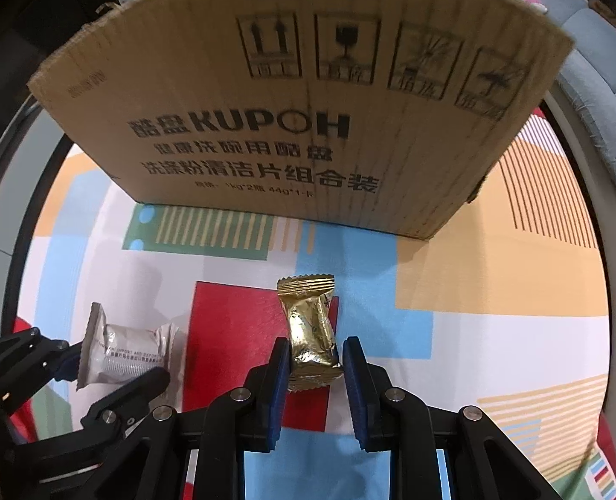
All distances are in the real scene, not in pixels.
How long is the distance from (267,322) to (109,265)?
5.99 inches

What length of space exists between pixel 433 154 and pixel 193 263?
0.159 m

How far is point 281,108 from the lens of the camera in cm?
8.3

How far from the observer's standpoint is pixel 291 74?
0.223 ft

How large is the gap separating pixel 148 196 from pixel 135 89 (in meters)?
0.113

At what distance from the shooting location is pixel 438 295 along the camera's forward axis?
151 millimetres

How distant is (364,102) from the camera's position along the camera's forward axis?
7.4 cm

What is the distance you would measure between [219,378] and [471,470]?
5.74 inches

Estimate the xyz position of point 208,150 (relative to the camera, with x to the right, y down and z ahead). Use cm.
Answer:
(-4.7, -4.8, 11.2)

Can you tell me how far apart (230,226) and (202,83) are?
0.115 meters

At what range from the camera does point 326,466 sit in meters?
0.120

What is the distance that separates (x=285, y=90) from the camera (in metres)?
0.075

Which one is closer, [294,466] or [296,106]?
[296,106]

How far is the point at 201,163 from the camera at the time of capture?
0.123 metres

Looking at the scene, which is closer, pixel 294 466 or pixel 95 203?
pixel 294 466

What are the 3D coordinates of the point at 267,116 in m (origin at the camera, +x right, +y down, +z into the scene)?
(-0.015, -0.050, 0.087)

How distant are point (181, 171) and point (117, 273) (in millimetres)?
113

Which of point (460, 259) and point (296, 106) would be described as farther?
point (460, 259)

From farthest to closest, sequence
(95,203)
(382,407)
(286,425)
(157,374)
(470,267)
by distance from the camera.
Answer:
(95,203) > (470,267) > (286,425) > (157,374) > (382,407)

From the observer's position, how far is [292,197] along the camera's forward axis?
14.4 cm

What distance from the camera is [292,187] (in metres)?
0.133

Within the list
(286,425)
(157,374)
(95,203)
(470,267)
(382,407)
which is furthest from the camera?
(95,203)

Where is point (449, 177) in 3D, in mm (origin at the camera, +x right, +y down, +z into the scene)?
(58, -31, 95)
